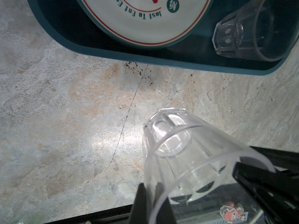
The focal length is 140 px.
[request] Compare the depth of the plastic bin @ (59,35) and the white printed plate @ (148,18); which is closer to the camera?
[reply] The plastic bin.
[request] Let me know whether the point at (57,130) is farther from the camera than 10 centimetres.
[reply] Yes.
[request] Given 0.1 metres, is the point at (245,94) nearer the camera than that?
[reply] No.
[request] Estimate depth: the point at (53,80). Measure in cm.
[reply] 21.1 centimetres.
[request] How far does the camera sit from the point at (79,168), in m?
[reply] 0.260 metres.
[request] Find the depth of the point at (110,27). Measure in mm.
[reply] 172 millimetres.
